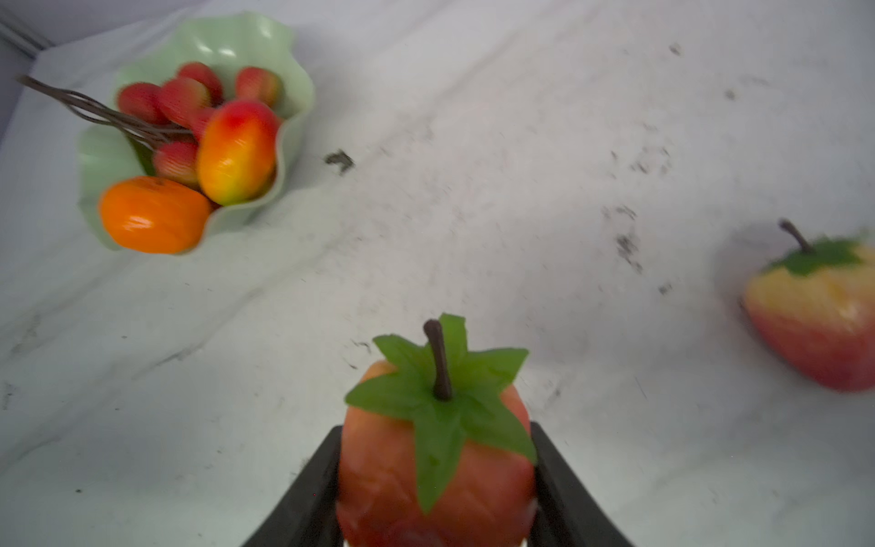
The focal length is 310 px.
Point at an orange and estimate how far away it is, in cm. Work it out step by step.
Position in the image: (153, 211)
Edge pixels: (143, 251), (163, 178)
Apparent size = sqrt((163 - 143)^2 + (251 - 178)^2) = 76 px
Physical size ≈ 5.1 cm
Distance from the camera = focal length * physical size / apparent size = 310 * 5.1 / 76 = 20.8 cm
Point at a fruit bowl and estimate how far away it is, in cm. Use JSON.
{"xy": [232, 42], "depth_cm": 30.0}
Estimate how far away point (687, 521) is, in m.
0.17
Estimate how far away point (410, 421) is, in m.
0.07
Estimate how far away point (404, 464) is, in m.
0.07
